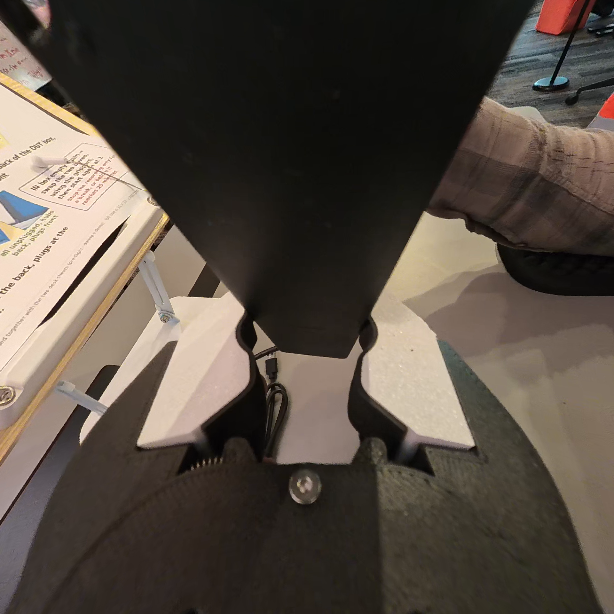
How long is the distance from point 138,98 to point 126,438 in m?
0.067

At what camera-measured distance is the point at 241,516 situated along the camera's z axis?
0.147 ft

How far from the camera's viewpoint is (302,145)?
40 millimetres

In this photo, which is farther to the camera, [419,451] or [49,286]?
[49,286]

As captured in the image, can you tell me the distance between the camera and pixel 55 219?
0.674 feet

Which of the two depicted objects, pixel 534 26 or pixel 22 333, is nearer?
pixel 22 333

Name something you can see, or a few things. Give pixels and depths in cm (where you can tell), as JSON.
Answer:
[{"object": "tabletop", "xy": [531, 382], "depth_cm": 25.7}, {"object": "black hub", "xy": [265, 133], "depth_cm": 3.8}, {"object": "black usb cable", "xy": [277, 408]}]

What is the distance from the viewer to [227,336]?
0.091 m

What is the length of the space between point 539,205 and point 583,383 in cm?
17.5

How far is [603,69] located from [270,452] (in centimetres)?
384.0

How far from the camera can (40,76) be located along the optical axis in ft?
3.572

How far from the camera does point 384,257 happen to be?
0.062m

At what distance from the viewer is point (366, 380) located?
0.075m

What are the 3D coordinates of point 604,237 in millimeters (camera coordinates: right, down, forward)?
(285, -66, 246)

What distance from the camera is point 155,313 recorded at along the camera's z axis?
1.334ft

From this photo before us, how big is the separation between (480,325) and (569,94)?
290.7cm

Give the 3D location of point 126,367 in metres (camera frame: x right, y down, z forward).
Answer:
(-0.250, 0.083, 0.356)

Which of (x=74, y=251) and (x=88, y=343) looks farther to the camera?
(x=88, y=343)
